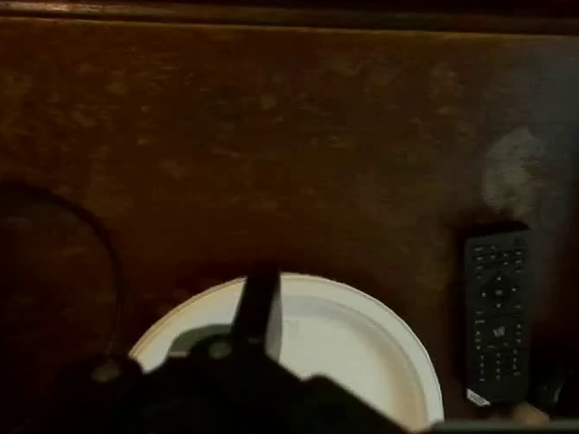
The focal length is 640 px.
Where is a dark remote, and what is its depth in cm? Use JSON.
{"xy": [496, 326], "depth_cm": 50.0}
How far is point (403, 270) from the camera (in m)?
0.495
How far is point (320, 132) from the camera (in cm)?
44.9
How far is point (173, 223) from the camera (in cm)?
45.9
